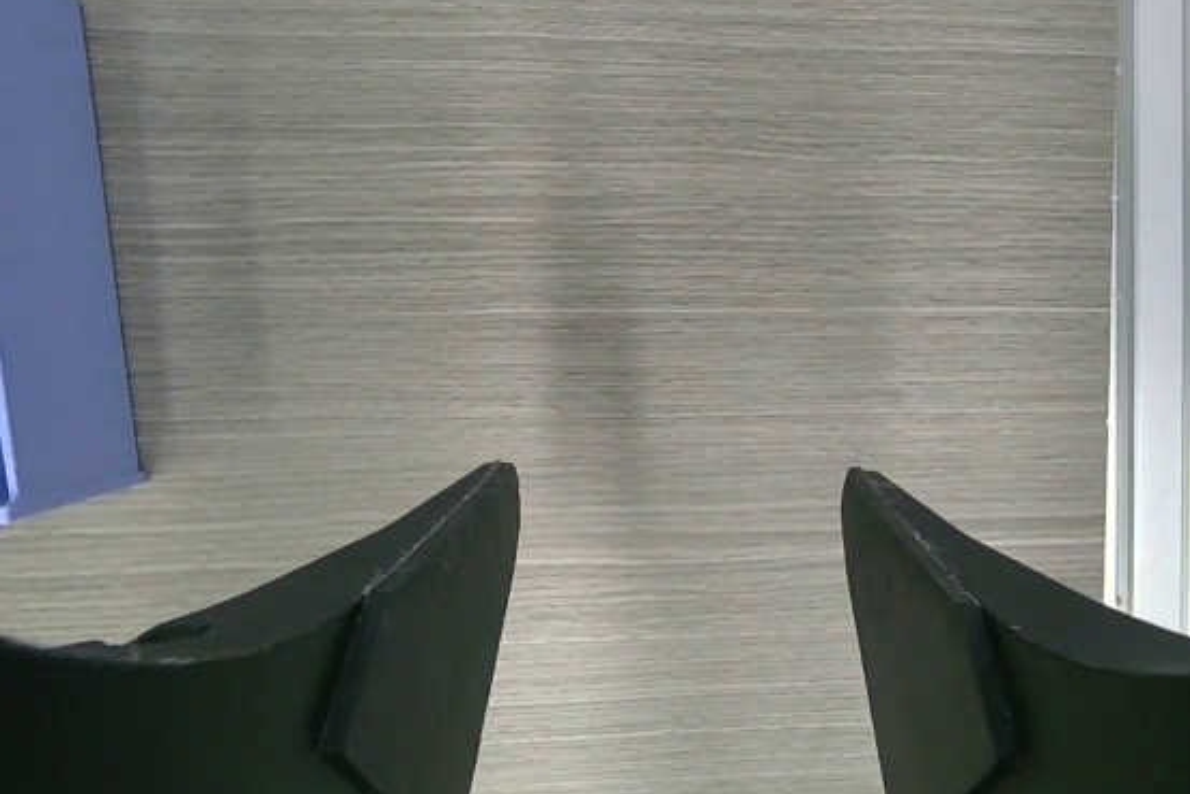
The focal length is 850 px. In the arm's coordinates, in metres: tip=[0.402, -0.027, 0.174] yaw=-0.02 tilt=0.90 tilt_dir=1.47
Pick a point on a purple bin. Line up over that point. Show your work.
Purple bin: pixel (69, 450)
Going straight down, the gripper lands at: (638, 442)
Offset right in the picture ≈ -0.168 m
Offset up in the picture ≈ -0.002 m
Picture right, in the arm's axes = (cos(yaw), sin(yaw)) = (cos(-0.02), sin(-0.02)) = (1.000, -0.020)
Picture up, in the arm's axes = (-sin(yaw), cos(yaw)) = (0.020, 1.000)
Move = offset right × picture right + offset up × picture up = -0.168 × (1.000, -0.020) + (-0.002) × (0.020, 1.000) = (-0.168, 0.001) m
New position = tip + move = (0.402, -0.027) + (-0.168, 0.001) = (0.234, -0.026) m
Distance to move = √((-0.168)² + 0.001²) = 0.168 m
Already lined up (within 0.02 m)? 0.168 ≥ 0.02, so no
